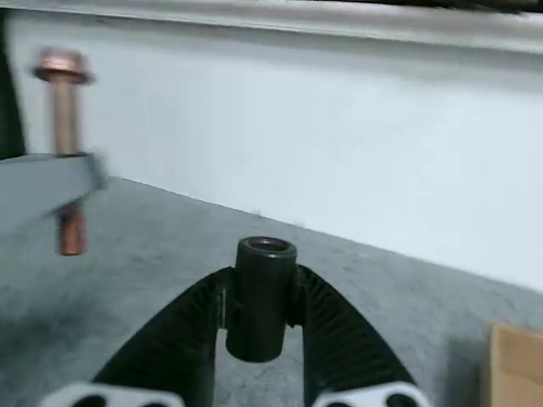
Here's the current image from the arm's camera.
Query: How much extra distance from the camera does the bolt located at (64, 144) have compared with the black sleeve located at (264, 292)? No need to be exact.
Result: 3 centimeters
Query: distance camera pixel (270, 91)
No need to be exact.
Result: 46 centimeters
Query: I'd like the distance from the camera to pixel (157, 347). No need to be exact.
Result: 9 centimeters
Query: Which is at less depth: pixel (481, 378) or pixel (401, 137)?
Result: pixel (481, 378)
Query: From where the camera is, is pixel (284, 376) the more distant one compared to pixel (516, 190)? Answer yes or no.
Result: no
